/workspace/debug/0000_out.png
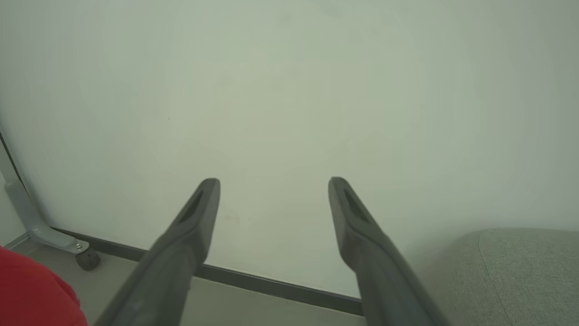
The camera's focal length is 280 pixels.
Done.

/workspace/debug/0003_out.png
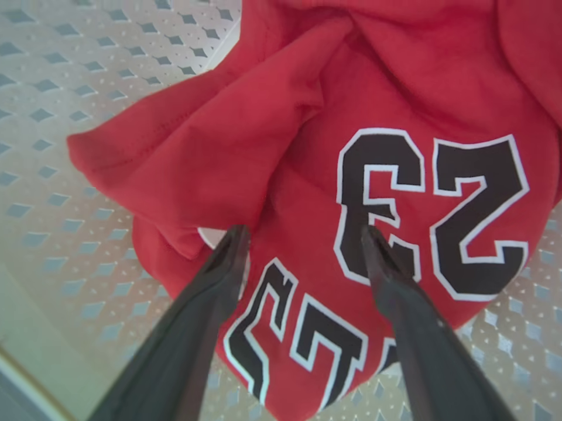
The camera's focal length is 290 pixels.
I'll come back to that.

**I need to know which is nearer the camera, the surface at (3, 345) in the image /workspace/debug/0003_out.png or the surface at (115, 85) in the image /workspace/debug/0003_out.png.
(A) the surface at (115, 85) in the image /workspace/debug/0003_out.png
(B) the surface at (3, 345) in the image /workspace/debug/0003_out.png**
B

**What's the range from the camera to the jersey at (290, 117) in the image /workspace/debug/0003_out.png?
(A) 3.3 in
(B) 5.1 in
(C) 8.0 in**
B

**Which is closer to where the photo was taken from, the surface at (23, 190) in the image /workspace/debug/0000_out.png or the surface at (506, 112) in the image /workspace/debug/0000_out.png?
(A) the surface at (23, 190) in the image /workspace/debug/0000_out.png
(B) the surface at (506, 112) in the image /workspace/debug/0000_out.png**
B

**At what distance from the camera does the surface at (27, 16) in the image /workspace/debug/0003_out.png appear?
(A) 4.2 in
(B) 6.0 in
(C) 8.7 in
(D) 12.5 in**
A

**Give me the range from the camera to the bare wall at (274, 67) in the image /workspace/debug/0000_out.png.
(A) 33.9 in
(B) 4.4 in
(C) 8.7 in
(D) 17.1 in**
D

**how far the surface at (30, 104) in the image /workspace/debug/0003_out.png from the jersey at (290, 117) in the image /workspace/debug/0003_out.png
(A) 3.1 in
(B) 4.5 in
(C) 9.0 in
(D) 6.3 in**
B

